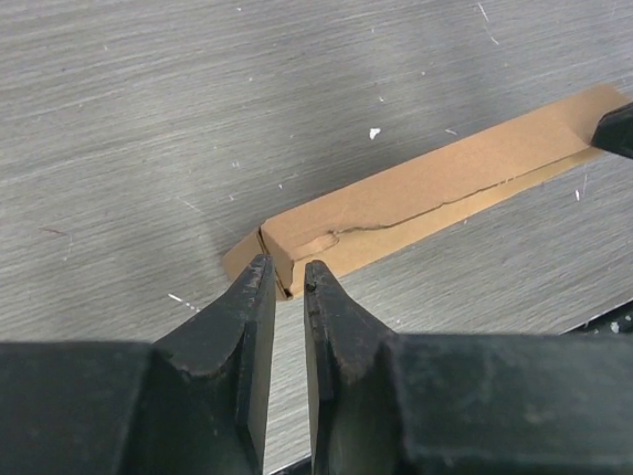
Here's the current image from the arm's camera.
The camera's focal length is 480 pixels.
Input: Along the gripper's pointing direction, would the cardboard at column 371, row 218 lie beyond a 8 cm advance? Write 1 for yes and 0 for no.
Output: 0
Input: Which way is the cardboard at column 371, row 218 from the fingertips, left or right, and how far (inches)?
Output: 1.3 right
